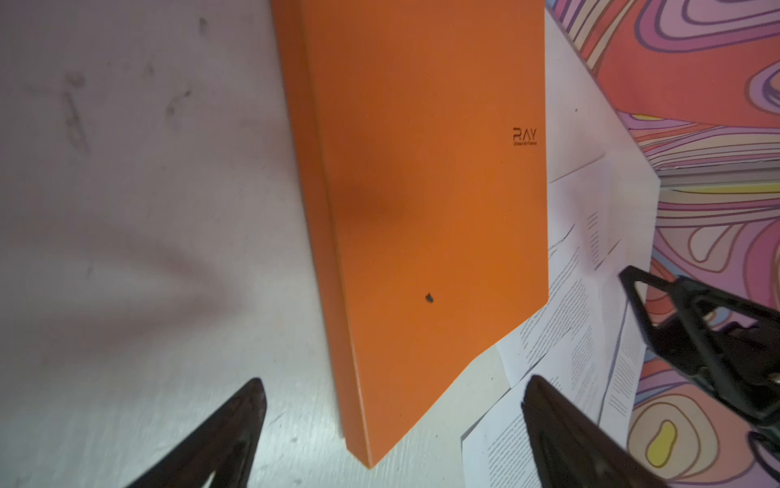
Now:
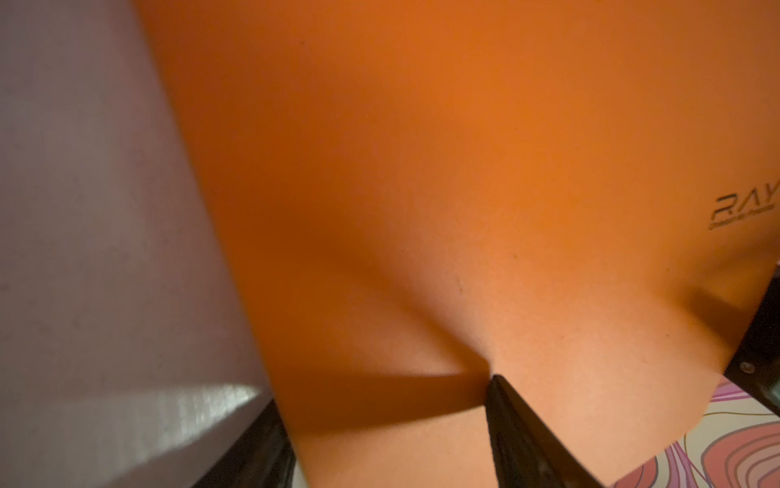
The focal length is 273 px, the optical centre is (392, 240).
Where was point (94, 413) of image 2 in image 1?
[267, 245]
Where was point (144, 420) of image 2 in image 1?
[282, 262]
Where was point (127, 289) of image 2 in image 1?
[298, 192]
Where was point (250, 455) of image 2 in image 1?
on the gripper
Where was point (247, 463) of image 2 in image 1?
on the gripper
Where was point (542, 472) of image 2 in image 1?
on the gripper
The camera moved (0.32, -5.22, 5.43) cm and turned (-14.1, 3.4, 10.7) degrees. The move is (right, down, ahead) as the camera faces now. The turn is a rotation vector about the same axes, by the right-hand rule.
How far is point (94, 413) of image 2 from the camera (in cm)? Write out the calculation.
In image 1: (267, 245)
Lens distortion: small, but non-square pixels can throw off triangulation
Estimated depth ~ 6.1 cm
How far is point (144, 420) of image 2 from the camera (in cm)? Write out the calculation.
In image 1: (282, 262)
Lens distortion: small, but non-square pixels can throw off triangulation
Estimated depth ~ 6.7 cm
